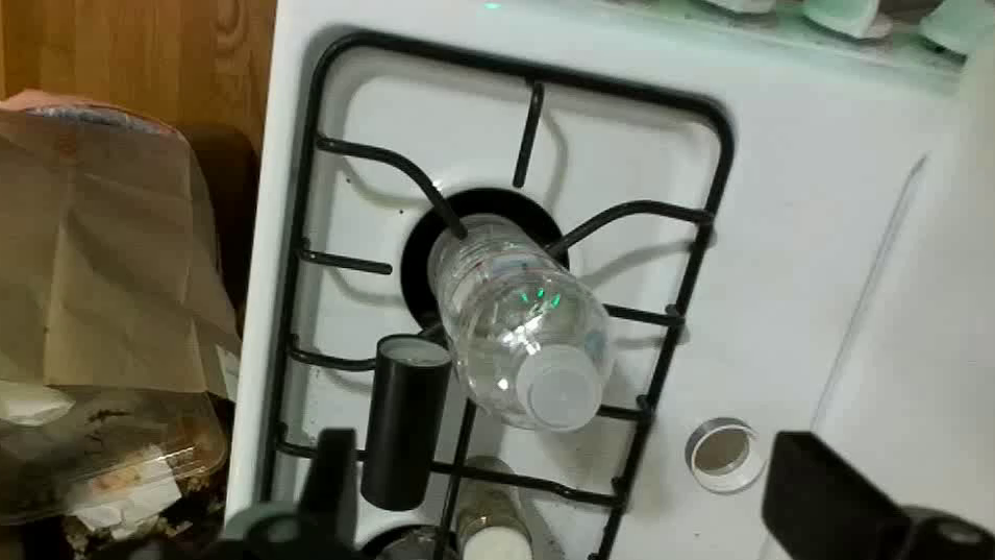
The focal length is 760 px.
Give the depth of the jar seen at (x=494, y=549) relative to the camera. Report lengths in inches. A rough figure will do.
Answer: 17 in
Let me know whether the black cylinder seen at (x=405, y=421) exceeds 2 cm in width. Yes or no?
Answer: Yes
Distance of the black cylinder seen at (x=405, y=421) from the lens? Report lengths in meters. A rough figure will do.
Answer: 0.41 m
